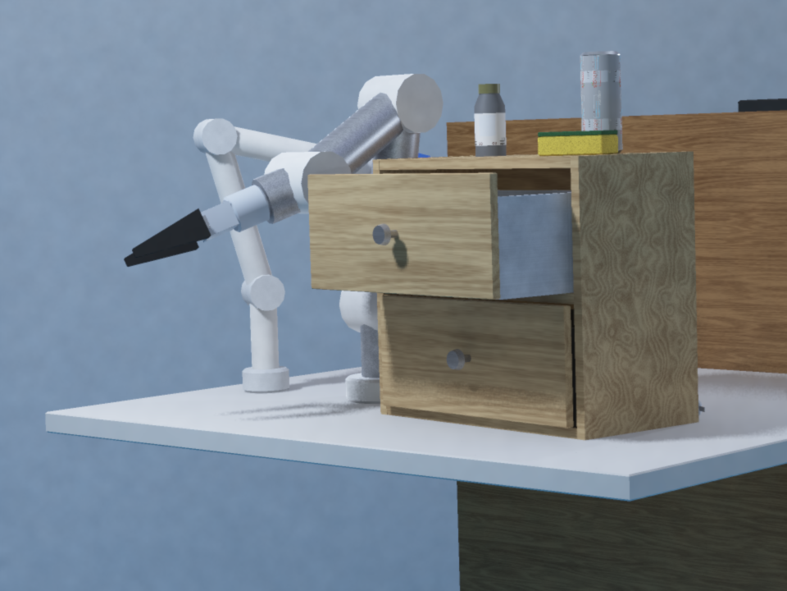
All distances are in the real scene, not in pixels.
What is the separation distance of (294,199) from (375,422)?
32.1 centimetres

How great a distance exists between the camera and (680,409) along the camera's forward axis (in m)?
2.758

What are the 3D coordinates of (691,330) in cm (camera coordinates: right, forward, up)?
(38.6, 276.6, -4.5)

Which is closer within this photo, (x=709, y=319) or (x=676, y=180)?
(x=676, y=180)

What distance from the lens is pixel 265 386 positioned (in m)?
3.237

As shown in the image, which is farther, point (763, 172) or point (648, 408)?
point (763, 172)

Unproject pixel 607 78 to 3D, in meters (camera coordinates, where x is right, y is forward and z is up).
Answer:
(0.279, 2.795, 0.284)

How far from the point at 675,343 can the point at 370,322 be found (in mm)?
518

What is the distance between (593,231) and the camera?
8.678 ft

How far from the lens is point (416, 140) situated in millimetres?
3103

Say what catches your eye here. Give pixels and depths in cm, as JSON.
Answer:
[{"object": "sponge", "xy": [578, 143], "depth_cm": 273.7}]

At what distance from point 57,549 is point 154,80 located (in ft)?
3.881

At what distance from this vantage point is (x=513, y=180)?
9.911 feet

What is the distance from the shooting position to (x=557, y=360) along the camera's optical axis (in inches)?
104.75

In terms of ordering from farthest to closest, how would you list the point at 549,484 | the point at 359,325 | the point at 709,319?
the point at 709,319, the point at 359,325, the point at 549,484

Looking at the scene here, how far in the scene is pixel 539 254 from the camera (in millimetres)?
2619

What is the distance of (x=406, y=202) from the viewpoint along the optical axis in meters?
2.683

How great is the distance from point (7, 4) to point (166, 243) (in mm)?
2520
